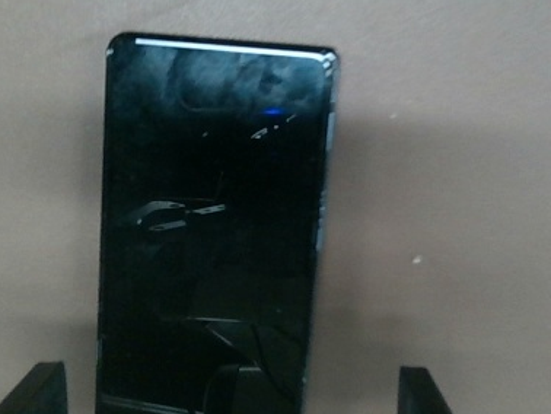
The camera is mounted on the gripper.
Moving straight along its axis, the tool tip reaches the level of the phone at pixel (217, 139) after 2.1 centimetres.
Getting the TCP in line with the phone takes 0.7 centimetres to the left and 6.9 centimetres up.
